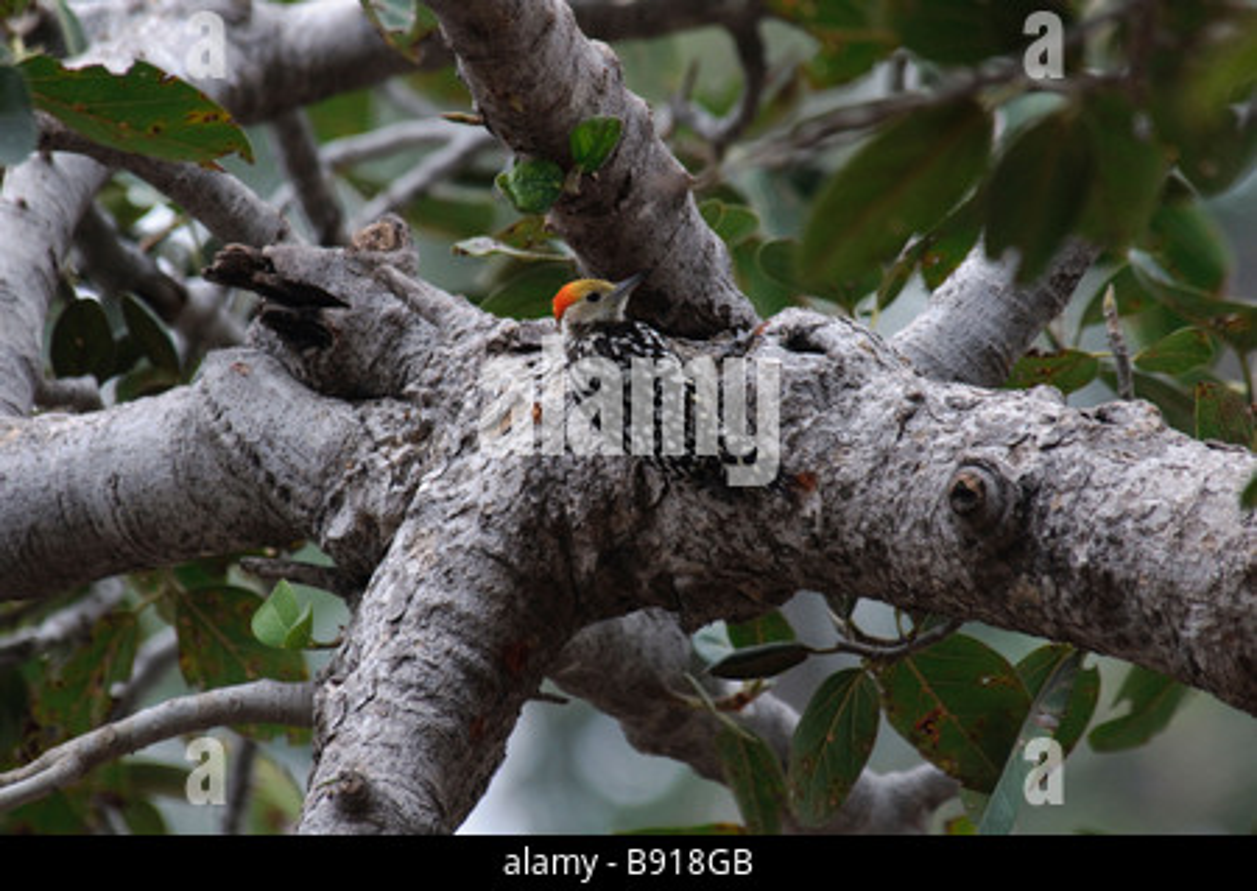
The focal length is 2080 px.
How wide should I open the fingers to get around the woodpecker?
(A) 0.06 metres (B) 0.03 metres
Answer: (A)
The green leaf located at 135,110: how long?
(A) 0.08 metres (B) 0.14 metres
Answer: (B)
How wide should I open the fingers to get around the green leaf located at 135,110?
(A) 0.11 metres (B) 0.03 metres (C) 0.05 metres (D) 0.01 metres
Answer: (C)
Determine whether the bare twig located at 182,188 or the woodpecker is closer to the camera.
(A) the bare twig (B) the woodpecker
Answer: (B)
would the tree branch located at 990,317 be more than 0.15 metres across
(A) Yes (B) No
Answer: (B)
From the camera, how far is the green leaf located at 135,110?
(A) 0.57 metres (B) 0.38 metres (C) 0.84 metres (D) 1.25 metres
Answer: (D)
